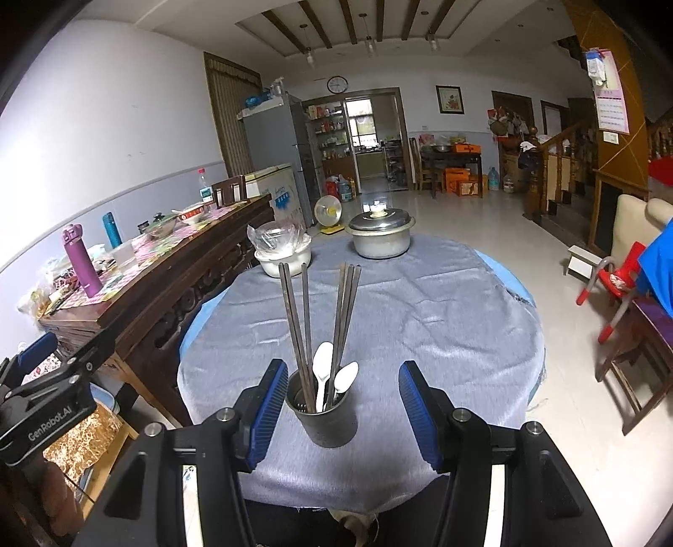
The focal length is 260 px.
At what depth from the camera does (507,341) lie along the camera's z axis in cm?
41.1

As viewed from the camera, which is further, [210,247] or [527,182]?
[527,182]

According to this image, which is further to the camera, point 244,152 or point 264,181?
point 244,152

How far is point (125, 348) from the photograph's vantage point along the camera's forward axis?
0.410m

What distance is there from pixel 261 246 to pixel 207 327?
0.280 m

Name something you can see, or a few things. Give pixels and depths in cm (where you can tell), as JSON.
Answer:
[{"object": "lidded metal pot", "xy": [381, 240], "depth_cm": 73.3}, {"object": "dark utensil cup", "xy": [322, 415], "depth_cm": 26.3}, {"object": "round table", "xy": [442, 320], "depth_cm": 49.8}, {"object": "white bowl", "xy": [284, 257]}, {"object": "red chair", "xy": [618, 286]}]

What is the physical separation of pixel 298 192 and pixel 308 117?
2227 millimetres

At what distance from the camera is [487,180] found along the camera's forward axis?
3964mm

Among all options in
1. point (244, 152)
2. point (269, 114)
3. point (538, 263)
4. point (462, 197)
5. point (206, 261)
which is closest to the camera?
point (206, 261)

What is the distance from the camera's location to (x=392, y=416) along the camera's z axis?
34.4cm

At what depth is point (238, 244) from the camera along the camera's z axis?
0.923m

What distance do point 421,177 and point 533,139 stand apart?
235.5 cm

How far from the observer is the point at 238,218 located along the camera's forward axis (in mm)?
909

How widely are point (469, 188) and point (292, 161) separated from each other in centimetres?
288.5

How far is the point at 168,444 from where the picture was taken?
2.39 inches

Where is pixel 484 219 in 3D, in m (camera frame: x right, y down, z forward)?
(1.746, -0.943, 2.700)

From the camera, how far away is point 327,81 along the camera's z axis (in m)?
3.497

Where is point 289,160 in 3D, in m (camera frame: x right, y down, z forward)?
(-0.629, -1.661, 2.807)
